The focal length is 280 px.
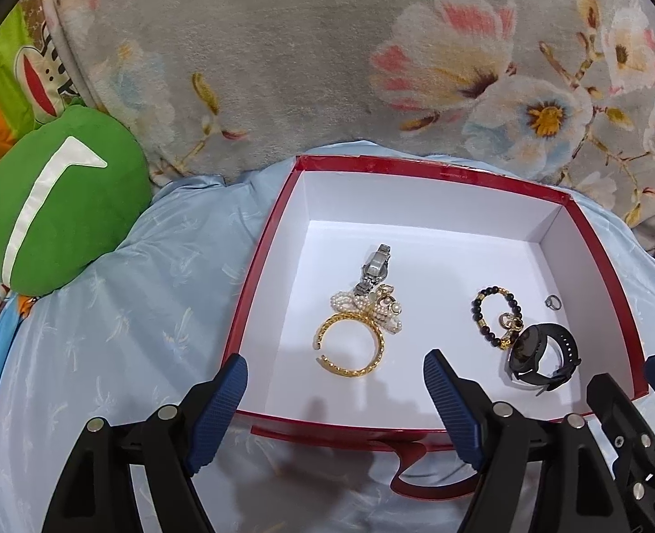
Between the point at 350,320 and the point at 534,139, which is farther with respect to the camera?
the point at 534,139

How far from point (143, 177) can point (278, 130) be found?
0.838 feet

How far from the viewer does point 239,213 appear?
0.35 meters

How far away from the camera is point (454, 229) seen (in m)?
0.32

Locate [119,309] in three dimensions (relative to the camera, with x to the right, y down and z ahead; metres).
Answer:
(-0.252, 0.048, 0.268)

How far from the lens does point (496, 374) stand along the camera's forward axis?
0.681ft

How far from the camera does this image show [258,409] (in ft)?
0.62

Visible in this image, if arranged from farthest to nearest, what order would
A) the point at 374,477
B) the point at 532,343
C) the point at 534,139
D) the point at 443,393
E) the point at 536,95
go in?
the point at 534,139 → the point at 536,95 → the point at 532,343 → the point at 374,477 → the point at 443,393

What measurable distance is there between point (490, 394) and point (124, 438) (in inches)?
10.03

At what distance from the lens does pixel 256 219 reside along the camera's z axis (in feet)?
1.12

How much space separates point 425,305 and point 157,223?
0.38m

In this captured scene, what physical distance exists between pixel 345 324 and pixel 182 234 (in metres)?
0.25

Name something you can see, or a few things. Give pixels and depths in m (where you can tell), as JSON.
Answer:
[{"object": "twisted gold bangle", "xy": [351, 346]}, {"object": "red-rimmed white cardboard box", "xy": [261, 273], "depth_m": 0.196}]

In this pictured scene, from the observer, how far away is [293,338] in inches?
9.55

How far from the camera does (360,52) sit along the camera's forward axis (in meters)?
0.26

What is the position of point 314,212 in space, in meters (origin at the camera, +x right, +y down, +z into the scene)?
(-0.015, -0.064, 0.329)

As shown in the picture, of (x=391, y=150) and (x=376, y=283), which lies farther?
(x=391, y=150)

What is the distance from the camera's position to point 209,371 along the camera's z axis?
226mm
